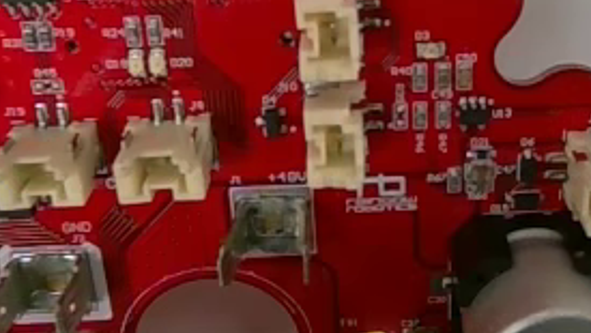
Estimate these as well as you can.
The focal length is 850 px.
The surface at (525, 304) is 0.034 m above the work surface.
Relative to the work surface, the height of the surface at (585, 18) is 0.000 m.
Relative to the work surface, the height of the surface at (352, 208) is 0.019 m.
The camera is 0.110 m above the work surface.
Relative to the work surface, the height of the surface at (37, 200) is 0.022 m.
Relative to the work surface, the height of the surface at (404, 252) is 0.019 m.
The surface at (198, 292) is 0.018 m above the work surface.
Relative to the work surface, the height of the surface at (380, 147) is 0.019 m.
